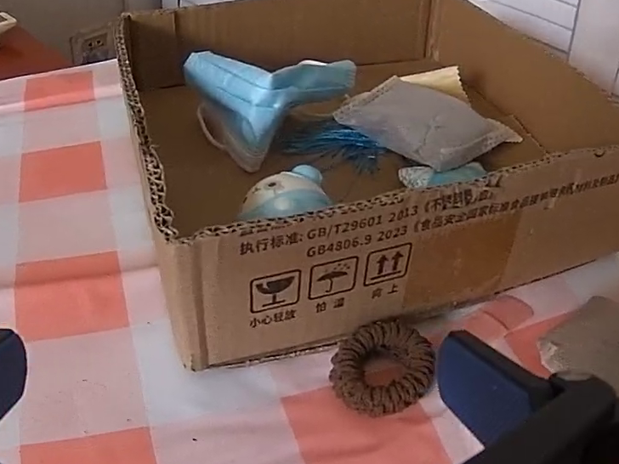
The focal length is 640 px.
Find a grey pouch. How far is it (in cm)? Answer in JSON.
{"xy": [427, 126], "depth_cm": 33.6}
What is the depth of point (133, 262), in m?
0.32
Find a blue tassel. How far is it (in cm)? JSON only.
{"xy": [342, 147], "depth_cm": 36.2}
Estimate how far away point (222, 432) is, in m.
0.24
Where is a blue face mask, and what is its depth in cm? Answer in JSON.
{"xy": [248, 100], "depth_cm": 32.7}
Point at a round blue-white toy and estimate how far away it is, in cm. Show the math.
Pixel: (286, 194)
Opposite edges: (244, 201), (322, 185)
Span in the image = sqrt((322 - 244)^2 + (201 - 185)^2) = 80 px
Real span: about 3.4 cm
Depth = focal length * real span / span in the image = 640 * 3.4 / 80 = 27.2 cm
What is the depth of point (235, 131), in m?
0.34
